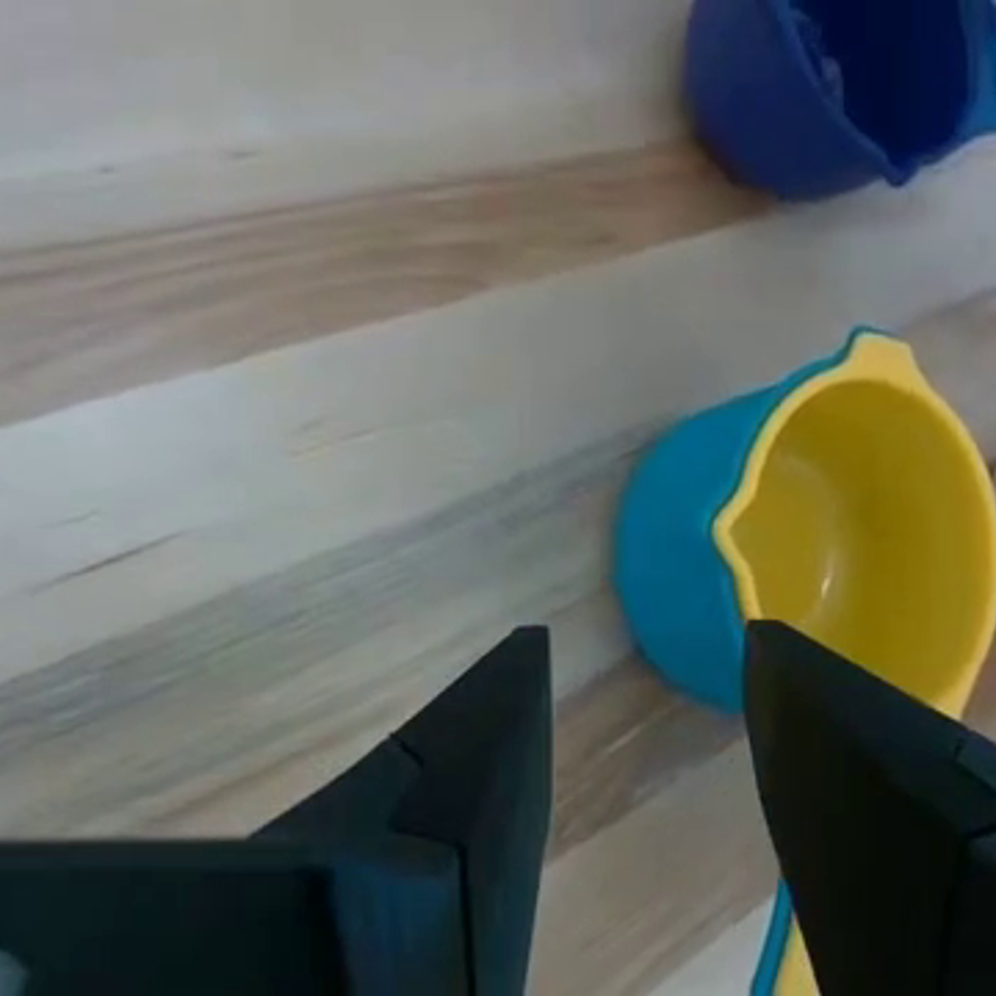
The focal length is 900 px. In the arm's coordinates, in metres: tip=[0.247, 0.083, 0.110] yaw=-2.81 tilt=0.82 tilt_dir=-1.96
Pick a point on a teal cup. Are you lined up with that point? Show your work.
Teal cup: pixel (834, 557)
Going straight down, the gripper lands at: (338, 687)
Error right in the image ≈ 0.127 m
Error up in the image ≈ 0.036 m
Image right, in the arm's axes = (cos(yaw), sin(yaw)) = (cos(-2.81), sin(-2.81)) = (-0.946, -0.326)
Image up, in the arm's axes = (-sin(yaw), cos(yaw)) = (0.326, -0.946)
Move = error right * image right + error up * image up = 0.127 * (-0.946, -0.326) + 0.036 * (0.326, -0.946) = (-0.108, -0.075) m
Target = tip + move = (0.247, 0.083) + (-0.108, -0.075) = (0.139, 0.008) m
Length of the move = sqrt((-0.108)^2 + (-0.075)^2) = 0.131 m
Lined up (within 0.02 m)? 0.131 >= 0.02, so no
